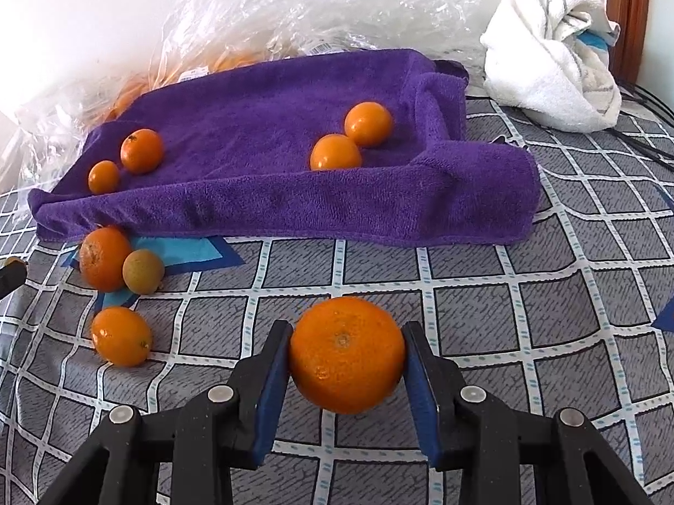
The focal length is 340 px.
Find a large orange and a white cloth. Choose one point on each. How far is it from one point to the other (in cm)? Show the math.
Large orange: pixel (347, 345), depth: about 9.9 cm
White cloth: pixel (542, 70), depth: about 20.5 cm
Difference in the image plane: about 22.5 cm
Depth difference = 20.5 - 9.9 = 10.6 cm
Distance = sqrt(difference in the image plane^2 + depth difference^2) = sqrt(22.5^2 + 10.6^2) = 24.9 cm
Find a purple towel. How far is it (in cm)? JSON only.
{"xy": [241, 132], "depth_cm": 27.9}
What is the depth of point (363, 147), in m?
0.23
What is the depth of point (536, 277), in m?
0.15
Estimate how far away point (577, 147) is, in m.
0.22
